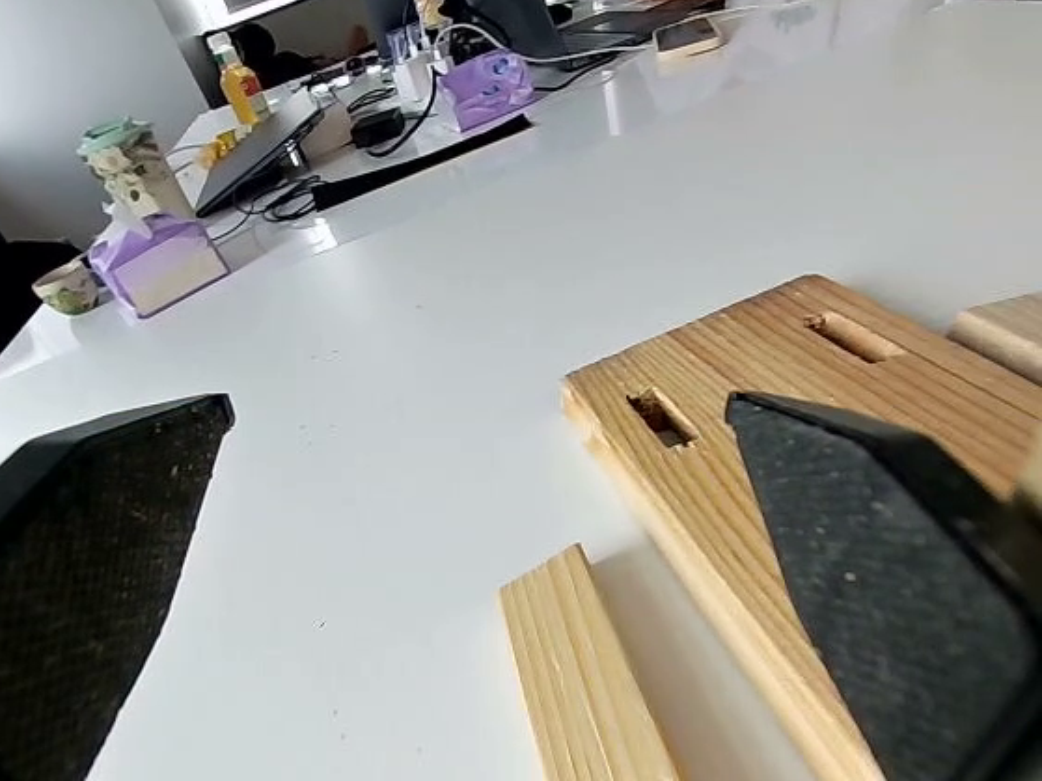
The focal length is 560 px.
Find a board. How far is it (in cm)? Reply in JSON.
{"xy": [597, 733], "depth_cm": 15.2}
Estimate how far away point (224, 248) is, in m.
0.71
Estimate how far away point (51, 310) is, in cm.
71.4
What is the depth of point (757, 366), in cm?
23.2
